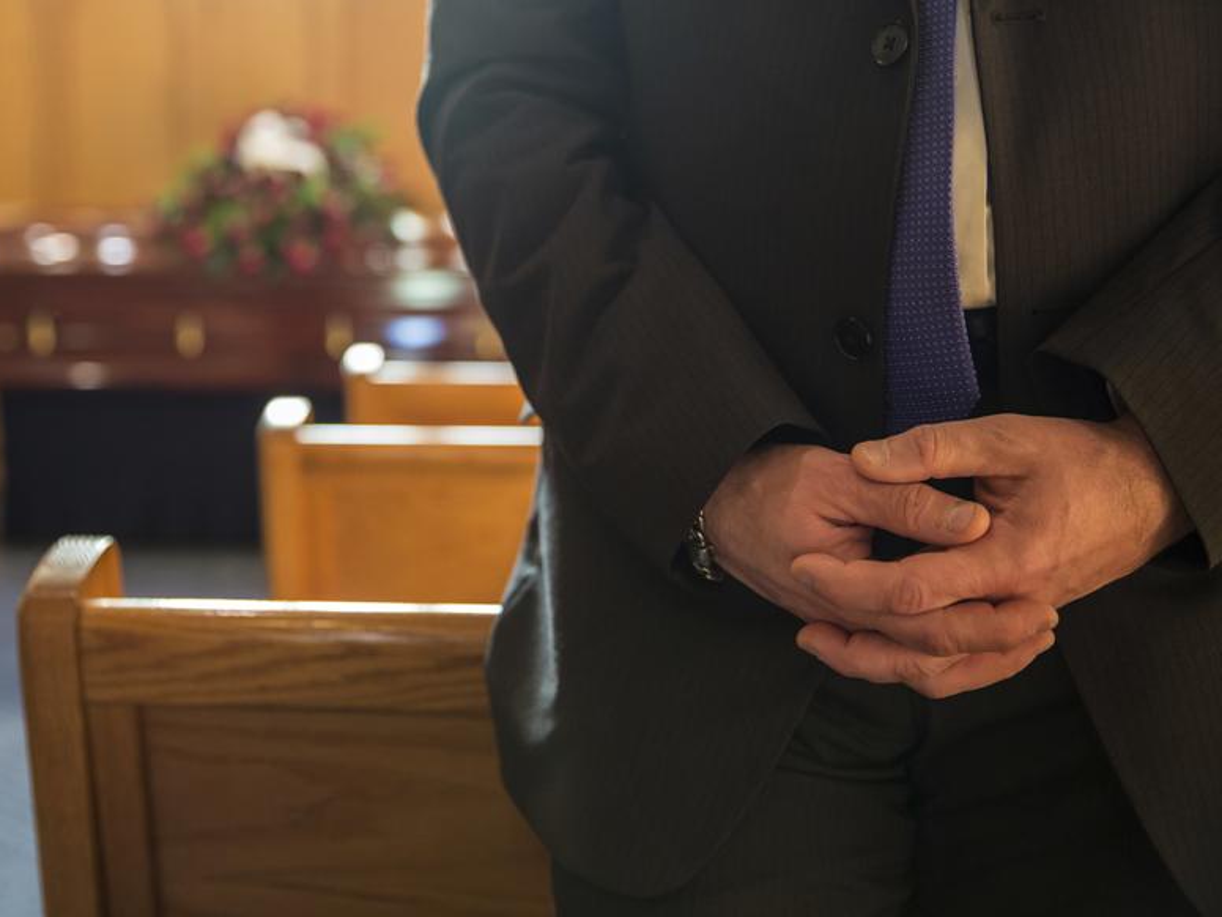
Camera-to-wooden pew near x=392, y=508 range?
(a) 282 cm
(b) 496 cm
(b)

